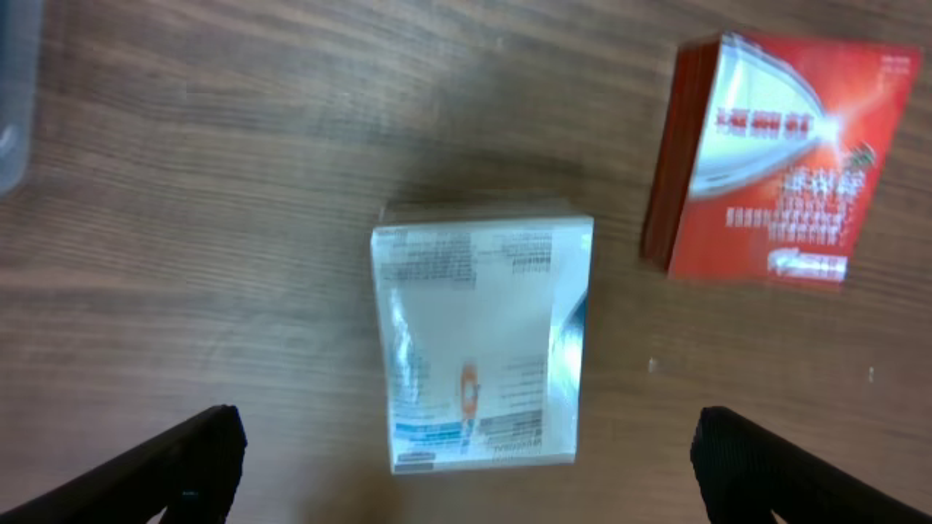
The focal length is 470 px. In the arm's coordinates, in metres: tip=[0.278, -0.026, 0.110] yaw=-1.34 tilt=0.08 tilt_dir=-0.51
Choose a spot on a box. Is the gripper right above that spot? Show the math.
Box: at (788, 104)
Going straight down, the gripper lands at: (450, 272)
Gap right in the picture ~ 0.118 m
Gap up in the picture ~ 0.060 m
Picture right, in the arm's axes = (cos(yaw), sin(yaw)) = (cos(-1.34), sin(-1.34)) = (0.229, -0.973)
Picture up, in the arm's axes = (-sin(yaw), cos(yaw)) = (0.973, 0.229)
Move = gap right * picture right + gap up * picture up = 0.118 * (0.229, -0.973) + 0.060 * (0.973, 0.229) = (0.085, -0.101) m
Goal = tip + move = (0.278, -0.026) + (0.085, -0.101) = (0.363, -0.127) m
Length of the move = sqrt(0.085**2 + (-0.101)**2) = 0.132 m
Lined up (within 0.02 m)? 0.132 >= 0.02, so no
